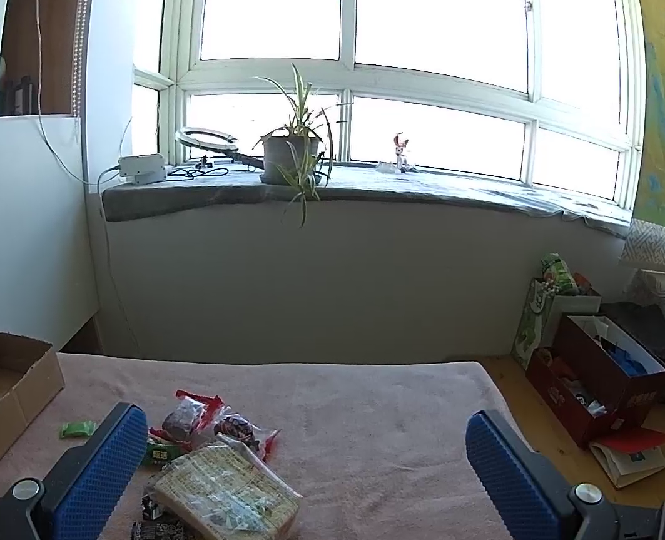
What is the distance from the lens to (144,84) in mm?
1178

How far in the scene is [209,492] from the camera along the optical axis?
10.28 inches

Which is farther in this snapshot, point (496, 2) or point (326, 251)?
point (496, 2)

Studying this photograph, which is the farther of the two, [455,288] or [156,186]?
[455,288]

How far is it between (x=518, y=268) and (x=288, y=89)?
111.7cm

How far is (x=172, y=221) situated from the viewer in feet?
2.79

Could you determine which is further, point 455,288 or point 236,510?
point 455,288

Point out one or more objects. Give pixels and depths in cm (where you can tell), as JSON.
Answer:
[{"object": "pink-covered table", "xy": [364, 530], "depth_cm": 27.8}, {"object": "potted plant", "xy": [294, 154]}]

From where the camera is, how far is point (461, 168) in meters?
1.65

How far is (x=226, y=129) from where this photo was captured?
149.8 cm

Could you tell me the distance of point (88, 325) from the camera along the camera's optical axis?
35.50 inches

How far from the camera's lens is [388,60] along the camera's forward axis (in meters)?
1.49

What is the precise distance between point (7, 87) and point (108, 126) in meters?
0.33

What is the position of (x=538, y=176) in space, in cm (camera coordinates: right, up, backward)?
(101.4, 47.3, -166.9)

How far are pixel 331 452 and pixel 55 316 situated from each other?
711 mm

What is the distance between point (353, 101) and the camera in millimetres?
1519

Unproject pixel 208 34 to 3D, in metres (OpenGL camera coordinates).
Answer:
(-0.507, 1.024, -1.374)

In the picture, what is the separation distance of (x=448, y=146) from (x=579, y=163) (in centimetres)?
77.1
